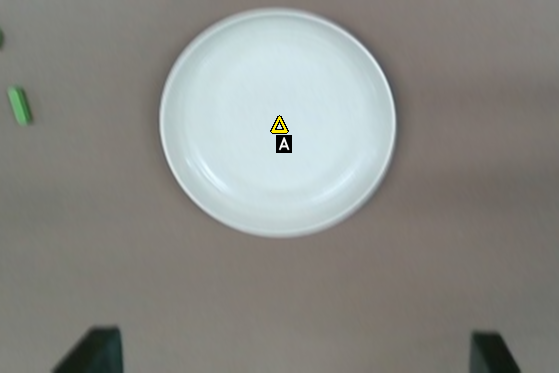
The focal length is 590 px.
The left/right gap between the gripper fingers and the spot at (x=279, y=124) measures 0.039 m to the left.
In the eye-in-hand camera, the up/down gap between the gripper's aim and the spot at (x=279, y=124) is 0.024 m up.
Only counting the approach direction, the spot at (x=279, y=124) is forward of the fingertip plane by 0.361 m.
